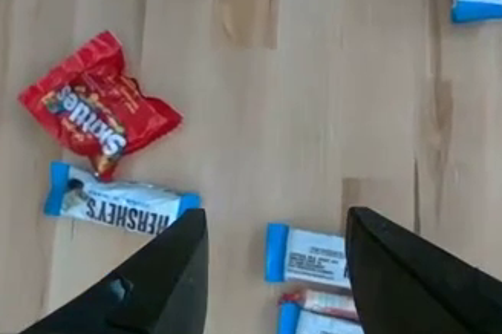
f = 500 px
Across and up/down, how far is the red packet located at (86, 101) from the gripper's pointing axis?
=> 107 millimetres to the left, 24 millimetres down
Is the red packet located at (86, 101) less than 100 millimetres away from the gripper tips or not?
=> No
